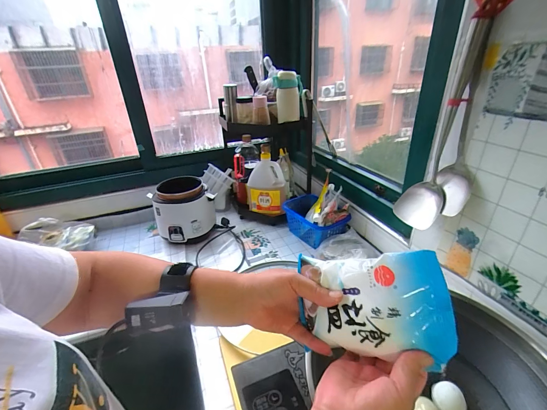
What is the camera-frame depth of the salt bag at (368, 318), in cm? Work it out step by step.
Edges: (299, 311), (454, 311)
Physical size across the view ≈ 16.4 cm
Apparent size = 454 − 299 = 155 px
Focal length ≈ 270 px
Depth = focal length × physical size / apparent size = 270 × 16.4 / 155 = 28.6 cm
